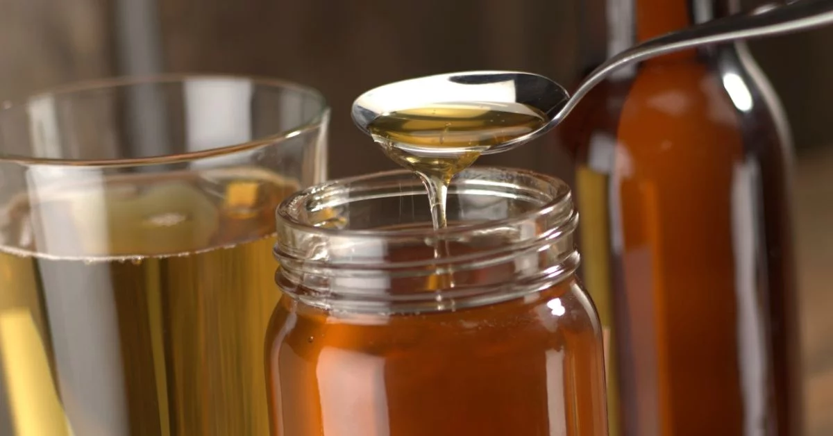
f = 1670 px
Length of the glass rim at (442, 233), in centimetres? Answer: approximately 6.4cm
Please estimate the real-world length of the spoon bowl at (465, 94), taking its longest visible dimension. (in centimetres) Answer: approximately 5.1cm
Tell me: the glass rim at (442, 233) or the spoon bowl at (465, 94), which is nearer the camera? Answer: the glass rim
